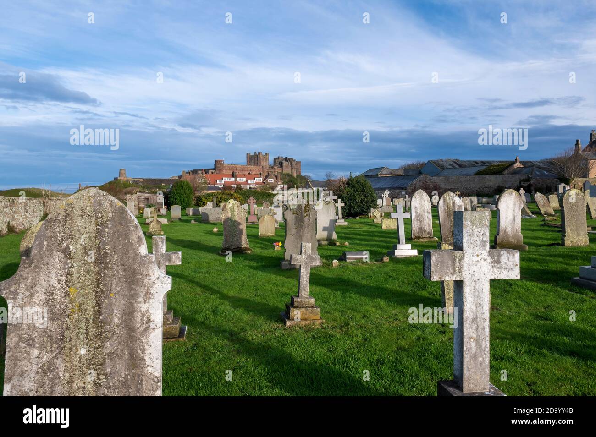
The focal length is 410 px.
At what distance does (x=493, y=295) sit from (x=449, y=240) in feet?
18.3

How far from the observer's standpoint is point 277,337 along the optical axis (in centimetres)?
586

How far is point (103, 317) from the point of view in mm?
2887

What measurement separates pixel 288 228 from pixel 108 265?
354 inches

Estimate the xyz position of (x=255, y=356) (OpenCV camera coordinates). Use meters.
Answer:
(-0.54, 1.74, 5.13)

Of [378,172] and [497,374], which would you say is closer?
[497,374]

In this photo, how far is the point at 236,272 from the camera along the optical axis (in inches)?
411

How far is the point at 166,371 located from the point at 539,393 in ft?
13.0

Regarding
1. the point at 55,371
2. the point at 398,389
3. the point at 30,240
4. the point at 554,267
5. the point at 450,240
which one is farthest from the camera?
the point at 450,240

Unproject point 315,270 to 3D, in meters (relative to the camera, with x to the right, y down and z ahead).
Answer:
(0.43, 1.30, 10.30)

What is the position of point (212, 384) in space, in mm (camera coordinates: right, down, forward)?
(-917, 1772, 4344)

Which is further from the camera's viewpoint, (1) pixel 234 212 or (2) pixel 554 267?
(1) pixel 234 212

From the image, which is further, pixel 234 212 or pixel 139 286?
pixel 234 212

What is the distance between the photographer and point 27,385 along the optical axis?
2.83m

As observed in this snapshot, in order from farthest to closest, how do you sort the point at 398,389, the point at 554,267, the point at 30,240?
the point at 554,267, the point at 30,240, the point at 398,389

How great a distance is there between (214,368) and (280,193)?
109 feet

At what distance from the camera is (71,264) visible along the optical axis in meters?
2.84

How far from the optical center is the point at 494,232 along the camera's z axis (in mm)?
16938

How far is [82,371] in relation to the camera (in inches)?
114

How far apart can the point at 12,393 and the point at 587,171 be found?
190ft

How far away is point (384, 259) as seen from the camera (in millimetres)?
11117

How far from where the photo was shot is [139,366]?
9.64ft
